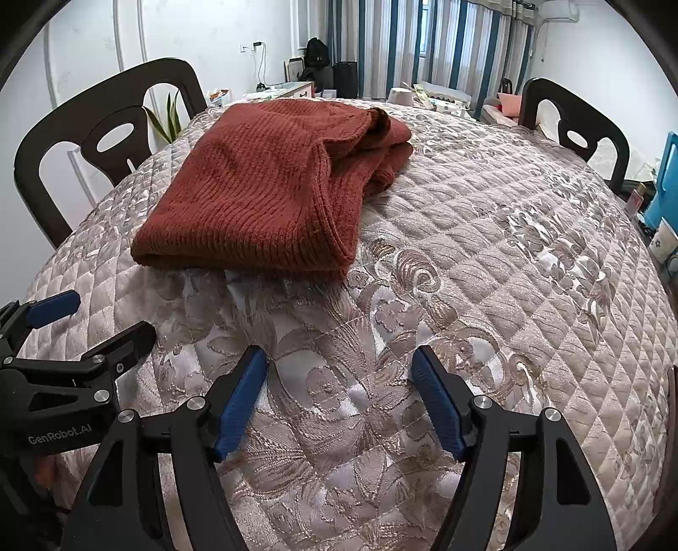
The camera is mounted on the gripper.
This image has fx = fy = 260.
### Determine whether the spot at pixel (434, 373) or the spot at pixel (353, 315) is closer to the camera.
The spot at pixel (434, 373)

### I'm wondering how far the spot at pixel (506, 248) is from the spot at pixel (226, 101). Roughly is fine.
2017 millimetres

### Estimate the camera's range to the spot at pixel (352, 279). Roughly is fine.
152 millimetres

